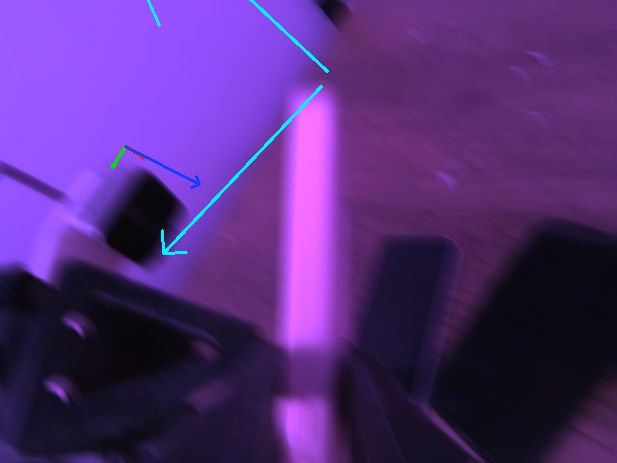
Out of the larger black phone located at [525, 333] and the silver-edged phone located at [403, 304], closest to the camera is the larger black phone.
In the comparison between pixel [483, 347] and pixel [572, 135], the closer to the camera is pixel [483, 347].
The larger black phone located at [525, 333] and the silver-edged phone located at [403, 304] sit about 9.1cm from each other.
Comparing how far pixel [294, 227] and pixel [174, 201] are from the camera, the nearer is pixel [294, 227].
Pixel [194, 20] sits 57.5cm from the camera.
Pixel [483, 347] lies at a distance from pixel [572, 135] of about 17.7cm.
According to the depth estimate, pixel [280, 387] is 8.3cm from the camera.
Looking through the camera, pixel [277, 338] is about 38.3cm away.
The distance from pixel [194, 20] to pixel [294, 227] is 60.2cm.
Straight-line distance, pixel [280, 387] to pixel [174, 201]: 15.4cm.
